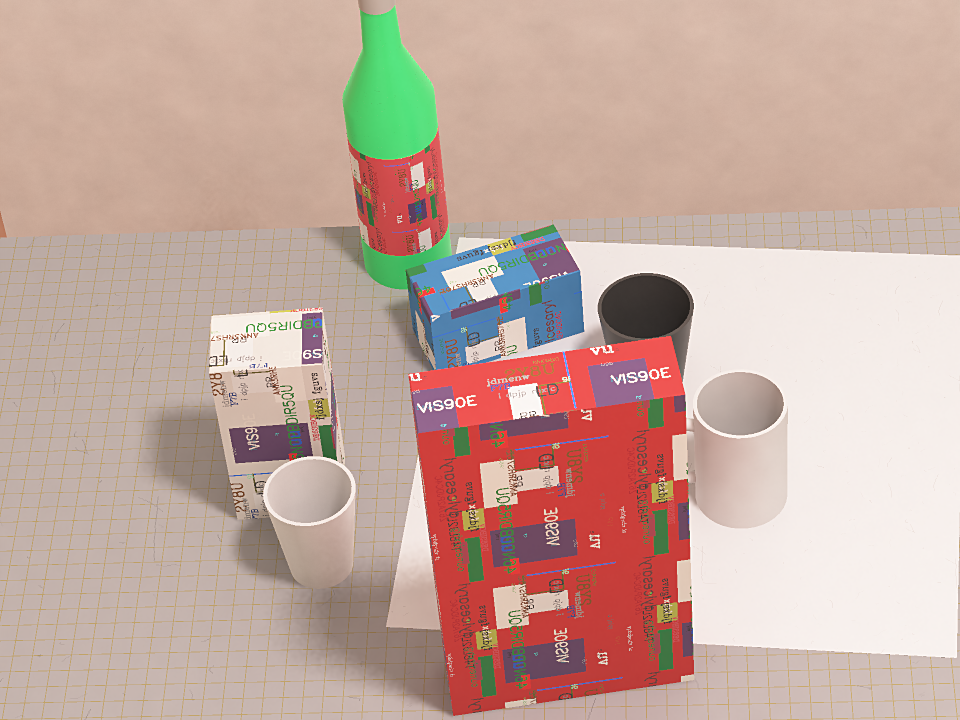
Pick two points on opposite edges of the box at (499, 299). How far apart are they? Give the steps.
Actual size ≈ 15.0 cm
Opposite edges: (412, 326), (580, 274)
Size in pixels = √((580 − 412)² + (326 − 274)²) = 176 px
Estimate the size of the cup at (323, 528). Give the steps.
Actual size ≈ 10.1 cm
Opposite edges: (297, 459), (342, 579)
Size in pixels = √((342 − 297)² + (579 − 459)²) = 128 px
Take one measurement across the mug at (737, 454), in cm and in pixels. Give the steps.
Actual size ≈ 12.5 cm
Opposite edges: (737, 369), (737, 527)
Size in pixels = 527 − 369 = 158 px
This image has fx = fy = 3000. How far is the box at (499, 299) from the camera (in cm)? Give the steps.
Distance = focal length × actual size ÷ size in pixels = 3000 × 15.0 ÷ 176 = 255.7 cm
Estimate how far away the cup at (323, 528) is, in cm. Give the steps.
Distance = focal length × actual size ÷ size in pixels = 3000 × 10.1 ÷ 128 = 236.7 cm
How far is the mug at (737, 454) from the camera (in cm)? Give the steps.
Distance = focal length × actual size ÷ size in pixels = 3000 × 12.5 ÷ 158 = 237.3 cm
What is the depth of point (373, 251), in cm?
255.1
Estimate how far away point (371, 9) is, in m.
2.378
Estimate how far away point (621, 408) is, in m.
2.032
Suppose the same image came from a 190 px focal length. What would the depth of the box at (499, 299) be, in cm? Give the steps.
Distance = focal length × actual size ÷ size in pixels = 190 × 15.0 ÷ 176 = 16.2 cm
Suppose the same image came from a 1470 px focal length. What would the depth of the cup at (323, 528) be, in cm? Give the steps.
Distance = focal length × actual size ÷ size in pixels = 1470 × 10.1 ÷ 128 = 116.0 cm
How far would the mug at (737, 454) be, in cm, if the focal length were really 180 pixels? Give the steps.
Distance = focal length × actual size ÷ size in pixels = 180 × 12.5 ÷ 158 = 14.2 cm
